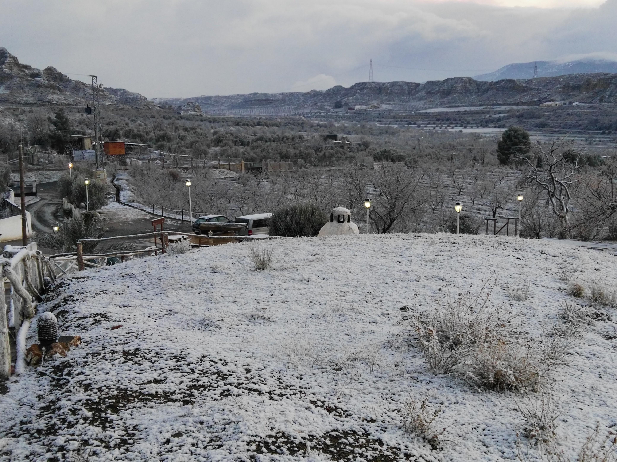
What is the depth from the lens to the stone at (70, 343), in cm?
628.1
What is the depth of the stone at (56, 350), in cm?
608.6
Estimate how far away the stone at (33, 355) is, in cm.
599.2
